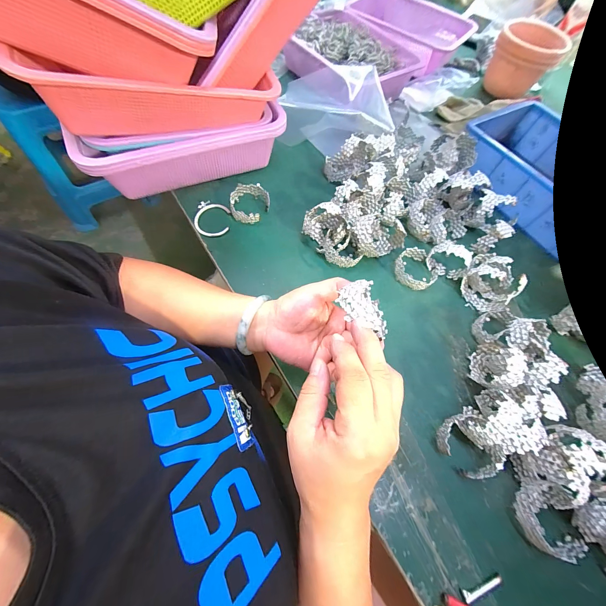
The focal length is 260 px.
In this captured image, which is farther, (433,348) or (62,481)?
(433,348)

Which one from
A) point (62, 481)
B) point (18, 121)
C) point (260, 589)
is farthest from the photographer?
point (18, 121)

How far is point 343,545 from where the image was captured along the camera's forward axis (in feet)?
0.563

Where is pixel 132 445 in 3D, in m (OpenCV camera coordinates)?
(-0.098, 0.082, 0.150)

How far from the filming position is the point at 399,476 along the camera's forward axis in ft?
0.923

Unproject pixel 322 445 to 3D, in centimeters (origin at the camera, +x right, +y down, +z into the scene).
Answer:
(1.3, 9.1, 16.6)

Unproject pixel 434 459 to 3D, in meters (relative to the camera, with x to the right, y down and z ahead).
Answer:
(0.149, 0.176, 0.295)

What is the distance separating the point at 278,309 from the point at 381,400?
0.130m

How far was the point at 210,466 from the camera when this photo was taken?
6.75 inches

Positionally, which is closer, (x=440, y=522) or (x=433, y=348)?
(x=440, y=522)

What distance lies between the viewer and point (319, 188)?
1.568ft

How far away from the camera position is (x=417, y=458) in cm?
29.0

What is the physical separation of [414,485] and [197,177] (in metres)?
0.514

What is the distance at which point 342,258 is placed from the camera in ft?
1.229

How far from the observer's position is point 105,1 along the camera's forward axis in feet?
0.747

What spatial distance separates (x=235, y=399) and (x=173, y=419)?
0.202 ft

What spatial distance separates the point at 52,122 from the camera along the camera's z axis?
0.883 metres

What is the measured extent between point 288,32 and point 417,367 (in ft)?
1.564

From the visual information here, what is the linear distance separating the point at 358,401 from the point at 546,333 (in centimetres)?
34.0

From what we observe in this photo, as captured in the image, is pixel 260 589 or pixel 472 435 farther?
pixel 472 435

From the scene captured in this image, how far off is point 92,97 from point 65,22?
57 mm

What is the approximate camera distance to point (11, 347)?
13.0 centimetres

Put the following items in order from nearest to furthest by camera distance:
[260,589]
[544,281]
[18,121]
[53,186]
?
[260,589] → [544,281] → [18,121] → [53,186]
